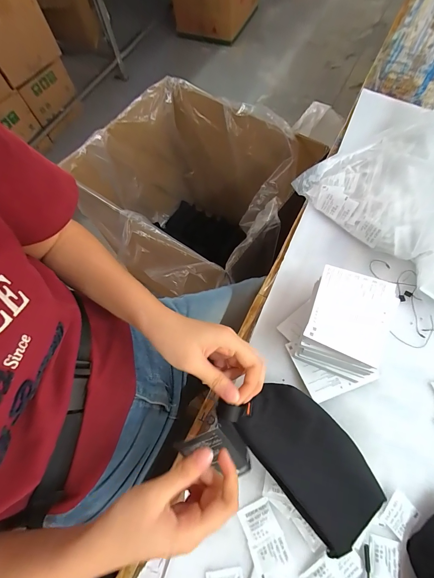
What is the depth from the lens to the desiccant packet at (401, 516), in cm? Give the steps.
Opposite edges: (405, 495), (380, 525)
Actual span parallel to the image plane ≈ 4.5 cm
Apparent span = √((405 - 380)² + (525 - 495)²) = 39 px
Focal length ≈ 280 px
Depth = focal length · actual span / apparent span = 280 · 4.5 / 39 = 32.3 cm
